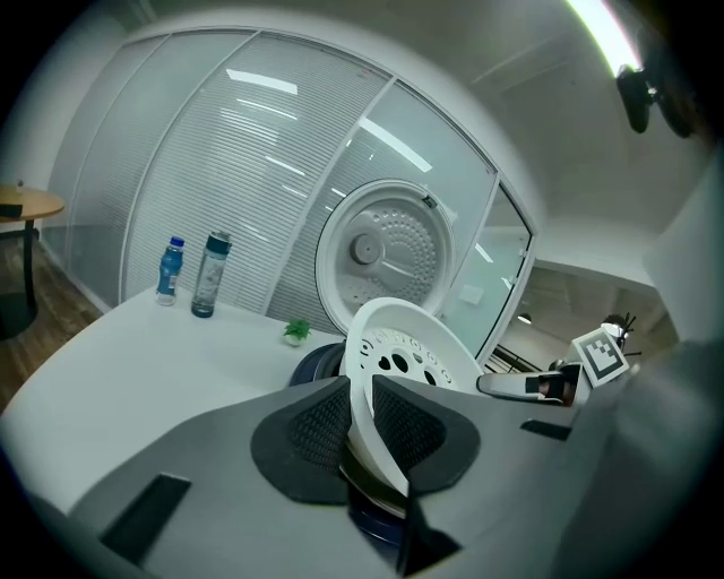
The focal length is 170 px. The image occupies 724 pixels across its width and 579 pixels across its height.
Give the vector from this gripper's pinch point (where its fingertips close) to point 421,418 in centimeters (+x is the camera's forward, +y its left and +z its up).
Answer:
(-4.7, -2.0, -0.3)

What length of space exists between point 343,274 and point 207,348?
392 mm

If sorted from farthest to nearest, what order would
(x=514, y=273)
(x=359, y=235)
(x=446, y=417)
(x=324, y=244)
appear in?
1. (x=514, y=273)
2. (x=359, y=235)
3. (x=324, y=244)
4. (x=446, y=417)

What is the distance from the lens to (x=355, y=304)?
259 mm

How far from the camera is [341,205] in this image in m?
0.198

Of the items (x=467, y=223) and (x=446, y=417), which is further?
(x=467, y=223)

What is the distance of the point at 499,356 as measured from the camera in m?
1.686

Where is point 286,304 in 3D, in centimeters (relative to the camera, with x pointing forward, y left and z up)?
(91.2, 40.7, -7.2)

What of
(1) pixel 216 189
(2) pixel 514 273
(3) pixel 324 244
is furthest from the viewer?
(2) pixel 514 273

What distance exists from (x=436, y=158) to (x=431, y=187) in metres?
0.215

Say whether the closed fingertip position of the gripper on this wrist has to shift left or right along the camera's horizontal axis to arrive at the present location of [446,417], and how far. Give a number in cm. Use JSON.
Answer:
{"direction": "right", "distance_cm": 2.7}

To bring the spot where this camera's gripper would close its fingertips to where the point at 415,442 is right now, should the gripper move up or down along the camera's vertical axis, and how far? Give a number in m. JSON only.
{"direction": "down", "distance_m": 0.018}

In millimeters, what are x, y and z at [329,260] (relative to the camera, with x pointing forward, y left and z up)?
(218, 39, 41)

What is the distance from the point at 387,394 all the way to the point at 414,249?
9.63 inches

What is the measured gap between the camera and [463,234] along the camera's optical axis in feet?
3.605

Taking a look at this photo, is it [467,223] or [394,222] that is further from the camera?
[467,223]

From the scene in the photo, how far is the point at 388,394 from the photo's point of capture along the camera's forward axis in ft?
0.289

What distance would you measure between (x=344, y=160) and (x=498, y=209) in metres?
1.407

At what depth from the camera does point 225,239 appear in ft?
1.265

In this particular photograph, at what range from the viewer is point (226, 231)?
0.722 m

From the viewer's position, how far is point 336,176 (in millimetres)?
802

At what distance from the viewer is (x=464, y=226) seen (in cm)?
108.6

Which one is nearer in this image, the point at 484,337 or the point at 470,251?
the point at 470,251

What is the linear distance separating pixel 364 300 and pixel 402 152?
41.92 inches

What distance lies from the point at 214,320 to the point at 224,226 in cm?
56.9

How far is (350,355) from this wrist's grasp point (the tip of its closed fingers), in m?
0.018

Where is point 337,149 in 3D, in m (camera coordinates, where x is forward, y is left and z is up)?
(0.756, 0.117, 0.761)
